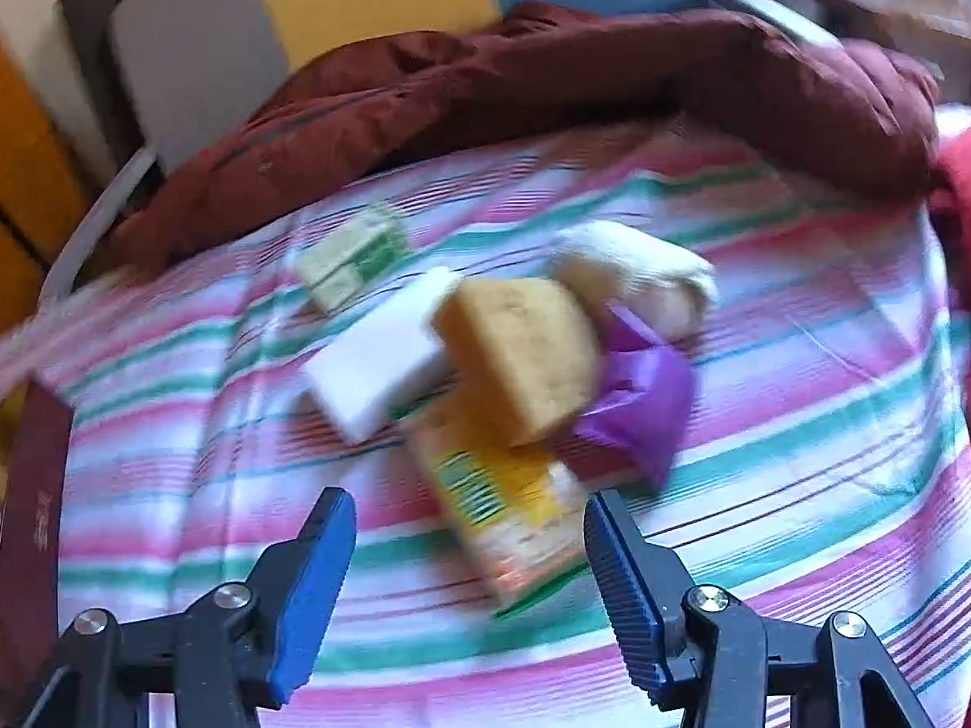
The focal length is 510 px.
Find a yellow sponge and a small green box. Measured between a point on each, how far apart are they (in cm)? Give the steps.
Yellow sponge: pixel (520, 353), depth ≈ 19.0 cm
Small green box: pixel (352, 259), depth ≈ 28.6 cm
Gap in the image plane ≈ 10.5 cm
Depth gap = 28.6 − 19.0 = 9.6 cm
Distance = √(gap in the image plane² + depth gap²) = √(10.5² + 9.6²) = 14.2 cm
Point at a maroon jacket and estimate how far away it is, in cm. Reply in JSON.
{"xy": [553, 79], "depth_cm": 31.1}
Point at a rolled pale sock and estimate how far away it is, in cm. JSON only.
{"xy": [643, 276], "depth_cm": 20.5}
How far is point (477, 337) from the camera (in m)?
0.191
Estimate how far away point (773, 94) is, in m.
0.235
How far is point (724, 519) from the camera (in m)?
0.175
